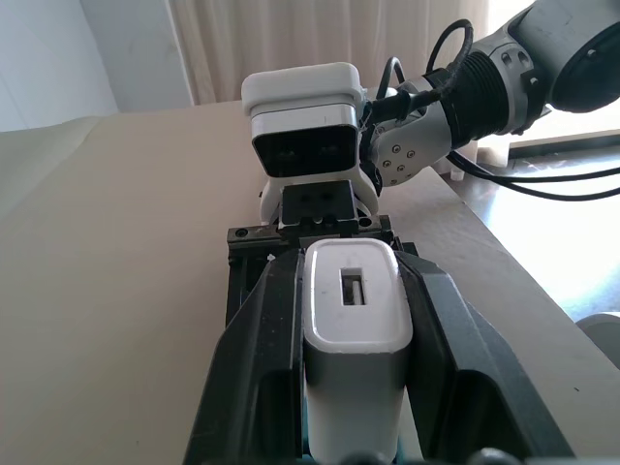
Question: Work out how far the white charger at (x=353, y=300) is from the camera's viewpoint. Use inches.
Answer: 3.4 inches

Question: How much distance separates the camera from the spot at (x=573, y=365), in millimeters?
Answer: 182 millimeters

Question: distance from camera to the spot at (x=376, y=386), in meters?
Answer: 0.076 meters

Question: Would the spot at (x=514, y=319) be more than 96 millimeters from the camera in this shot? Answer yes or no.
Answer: yes

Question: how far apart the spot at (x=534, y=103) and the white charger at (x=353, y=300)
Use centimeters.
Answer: 22.1 centimeters

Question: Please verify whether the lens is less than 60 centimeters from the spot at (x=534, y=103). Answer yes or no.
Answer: yes

